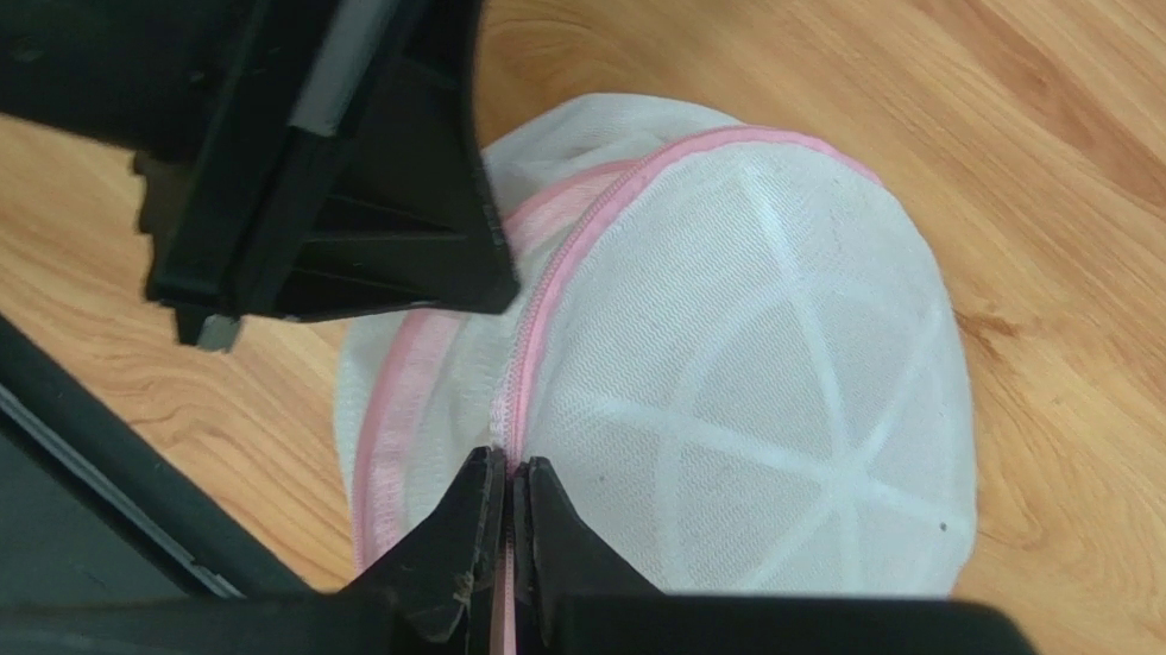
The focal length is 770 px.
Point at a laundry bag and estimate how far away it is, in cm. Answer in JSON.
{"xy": [718, 361], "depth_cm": 17.9}
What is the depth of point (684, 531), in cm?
17.5
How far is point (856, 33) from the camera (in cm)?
22.8
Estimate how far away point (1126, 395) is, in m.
0.232
